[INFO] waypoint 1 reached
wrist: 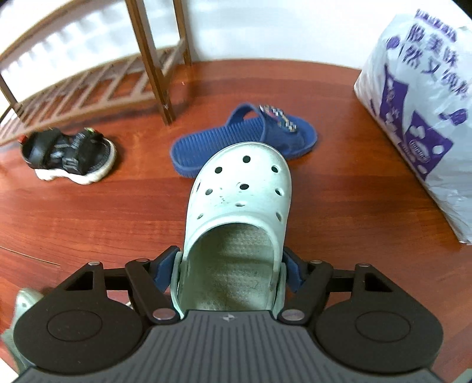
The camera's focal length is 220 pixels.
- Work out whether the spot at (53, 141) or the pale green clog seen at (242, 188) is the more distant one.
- the spot at (53, 141)
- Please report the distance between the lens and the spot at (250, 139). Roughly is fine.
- 28 cm
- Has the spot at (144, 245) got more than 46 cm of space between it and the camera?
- no
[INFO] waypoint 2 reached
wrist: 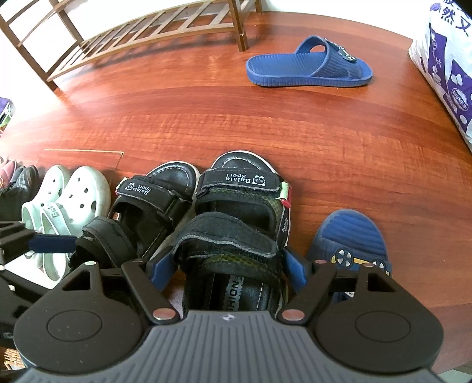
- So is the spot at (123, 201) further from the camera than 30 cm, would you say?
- no
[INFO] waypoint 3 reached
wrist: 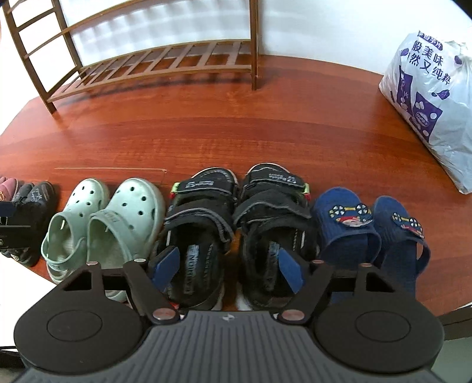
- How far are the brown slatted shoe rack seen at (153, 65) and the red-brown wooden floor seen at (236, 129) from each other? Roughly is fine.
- 33 cm
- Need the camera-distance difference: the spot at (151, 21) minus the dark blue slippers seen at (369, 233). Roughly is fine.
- 29 cm
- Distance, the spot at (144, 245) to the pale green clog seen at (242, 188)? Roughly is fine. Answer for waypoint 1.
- 16 cm
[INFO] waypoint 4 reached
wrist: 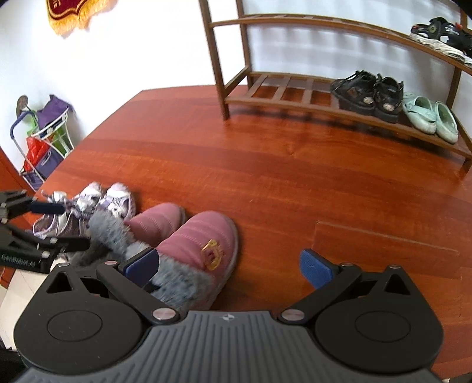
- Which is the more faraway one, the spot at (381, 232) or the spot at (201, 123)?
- the spot at (201, 123)
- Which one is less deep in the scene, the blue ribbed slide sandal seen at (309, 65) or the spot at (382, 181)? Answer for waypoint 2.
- the spot at (382, 181)
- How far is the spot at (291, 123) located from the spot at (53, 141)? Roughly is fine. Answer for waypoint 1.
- 34 cm
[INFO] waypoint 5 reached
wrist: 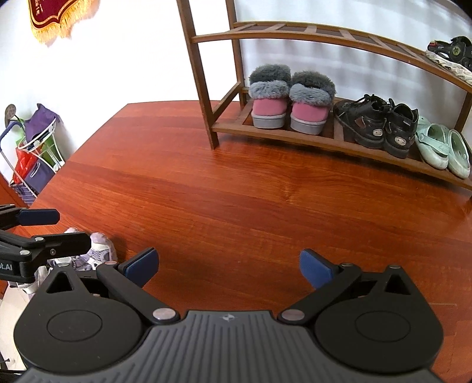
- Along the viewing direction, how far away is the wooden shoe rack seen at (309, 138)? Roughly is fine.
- 39 cm
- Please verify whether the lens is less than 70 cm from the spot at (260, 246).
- yes
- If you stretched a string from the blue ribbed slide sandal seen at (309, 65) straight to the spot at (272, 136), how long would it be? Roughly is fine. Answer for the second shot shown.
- 14 cm
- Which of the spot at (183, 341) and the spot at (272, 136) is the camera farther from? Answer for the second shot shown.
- the spot at (272, 136)
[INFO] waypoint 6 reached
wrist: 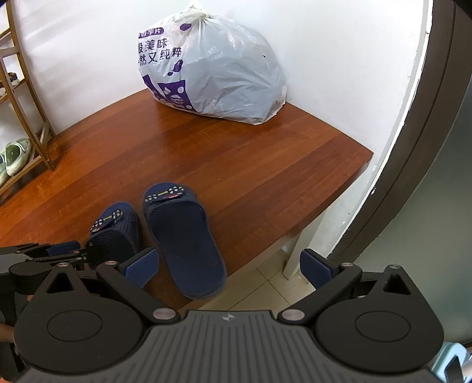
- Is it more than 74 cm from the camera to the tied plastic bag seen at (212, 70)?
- no
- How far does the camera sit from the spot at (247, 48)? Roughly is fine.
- 37 cm
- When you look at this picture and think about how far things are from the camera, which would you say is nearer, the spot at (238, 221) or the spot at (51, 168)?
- the spot at (238, 221)
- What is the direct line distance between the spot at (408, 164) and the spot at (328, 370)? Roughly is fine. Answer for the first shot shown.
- 38 cm
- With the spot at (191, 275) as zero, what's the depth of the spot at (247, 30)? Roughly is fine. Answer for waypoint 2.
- 27 cm
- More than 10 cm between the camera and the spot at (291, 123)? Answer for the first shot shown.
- yes
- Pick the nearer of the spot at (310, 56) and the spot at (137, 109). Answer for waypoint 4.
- the spot at (310, 56)
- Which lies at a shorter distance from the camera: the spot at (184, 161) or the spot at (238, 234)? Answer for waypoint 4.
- the spot at (238, 234)
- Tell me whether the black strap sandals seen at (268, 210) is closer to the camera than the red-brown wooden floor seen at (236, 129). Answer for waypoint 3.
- yes
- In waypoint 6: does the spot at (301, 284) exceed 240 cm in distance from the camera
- no
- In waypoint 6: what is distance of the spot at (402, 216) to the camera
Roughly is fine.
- 51 cm
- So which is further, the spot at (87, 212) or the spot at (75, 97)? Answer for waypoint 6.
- the spot at (75, 97)
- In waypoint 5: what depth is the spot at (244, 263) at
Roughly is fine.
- 31 cm
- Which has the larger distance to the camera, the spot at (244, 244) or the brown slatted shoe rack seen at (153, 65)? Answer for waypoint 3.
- the brown slatted shoe rack seen at (153, 65)
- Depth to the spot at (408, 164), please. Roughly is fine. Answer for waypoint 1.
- 28 cm
